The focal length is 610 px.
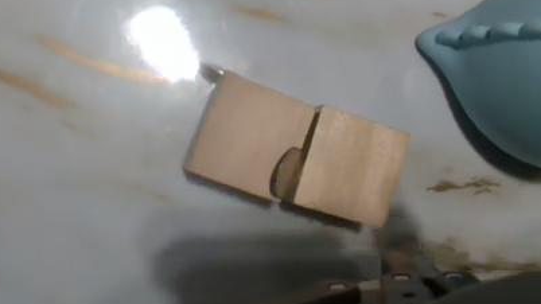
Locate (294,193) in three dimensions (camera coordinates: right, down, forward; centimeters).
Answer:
(1.1, 1.9, 28.9)

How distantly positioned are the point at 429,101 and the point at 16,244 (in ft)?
0.77

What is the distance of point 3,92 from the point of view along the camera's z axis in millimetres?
313

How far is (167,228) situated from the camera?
0.33 m

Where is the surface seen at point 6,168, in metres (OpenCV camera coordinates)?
(-0.132, 0.008, 0.314)

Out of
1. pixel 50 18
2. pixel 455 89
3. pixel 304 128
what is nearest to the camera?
pixel 304 128

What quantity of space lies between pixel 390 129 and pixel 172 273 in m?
0.14

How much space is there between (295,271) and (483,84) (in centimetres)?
14.2

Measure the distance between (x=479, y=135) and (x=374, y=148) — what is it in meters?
0.10

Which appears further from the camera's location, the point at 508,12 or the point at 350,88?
the point at 350,88

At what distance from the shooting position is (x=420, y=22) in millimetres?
348

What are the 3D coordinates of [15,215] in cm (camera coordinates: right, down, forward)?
(-12.8, 3.2, 31.5)

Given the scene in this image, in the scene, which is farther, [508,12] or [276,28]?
[276,28]

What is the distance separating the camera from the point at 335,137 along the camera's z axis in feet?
0.95

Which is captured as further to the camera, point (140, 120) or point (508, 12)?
point (140, 120)

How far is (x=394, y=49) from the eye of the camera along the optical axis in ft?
1.13

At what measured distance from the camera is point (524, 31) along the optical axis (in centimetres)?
27.3

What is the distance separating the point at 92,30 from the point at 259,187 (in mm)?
123

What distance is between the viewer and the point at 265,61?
334 mm

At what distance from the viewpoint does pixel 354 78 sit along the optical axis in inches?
13.47

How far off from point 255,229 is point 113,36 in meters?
0.13

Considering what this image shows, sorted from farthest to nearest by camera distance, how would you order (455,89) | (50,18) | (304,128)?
(455,89) > (50,18) > (304,128)

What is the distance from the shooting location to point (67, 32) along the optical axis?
317 millimetres
